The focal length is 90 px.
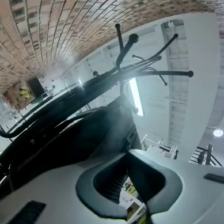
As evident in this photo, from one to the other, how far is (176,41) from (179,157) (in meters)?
2.879

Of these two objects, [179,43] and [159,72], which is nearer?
[159,72]

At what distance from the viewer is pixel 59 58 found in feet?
4.149

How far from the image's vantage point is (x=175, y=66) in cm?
120.1

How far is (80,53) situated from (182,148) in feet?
10.627

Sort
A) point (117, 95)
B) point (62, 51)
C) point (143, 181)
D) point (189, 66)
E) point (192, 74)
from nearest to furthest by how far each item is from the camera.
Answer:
point (143, 181) → point (192, 74) → point (189, 66) → point (62, 51) → point (117, 95)

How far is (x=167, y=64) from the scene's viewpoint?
1.222 metres

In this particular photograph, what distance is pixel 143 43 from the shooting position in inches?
54.75

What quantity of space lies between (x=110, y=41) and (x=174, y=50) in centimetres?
122.4

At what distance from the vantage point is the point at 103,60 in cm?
247.3

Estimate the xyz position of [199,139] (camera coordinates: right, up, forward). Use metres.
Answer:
(1.705, -0.566, 1.172)

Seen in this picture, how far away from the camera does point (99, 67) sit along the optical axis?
2874 millimetres

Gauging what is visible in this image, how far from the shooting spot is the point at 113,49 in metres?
2.022

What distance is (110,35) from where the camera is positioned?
3.432 ft

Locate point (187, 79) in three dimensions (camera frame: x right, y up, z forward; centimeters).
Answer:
(135.7, 60.6, 116.8)

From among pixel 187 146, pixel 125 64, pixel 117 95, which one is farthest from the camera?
pixel 117 95

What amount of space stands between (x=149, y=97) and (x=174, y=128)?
46.09 inches

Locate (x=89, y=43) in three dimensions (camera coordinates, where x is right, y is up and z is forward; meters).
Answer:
(-0.391, 1.080, 1.167)

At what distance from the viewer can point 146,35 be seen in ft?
4.050

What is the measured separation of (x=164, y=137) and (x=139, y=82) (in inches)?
78.62

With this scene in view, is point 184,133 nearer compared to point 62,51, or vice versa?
point 62,51

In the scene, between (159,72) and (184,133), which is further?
(184,133)

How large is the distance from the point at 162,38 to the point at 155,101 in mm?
1441
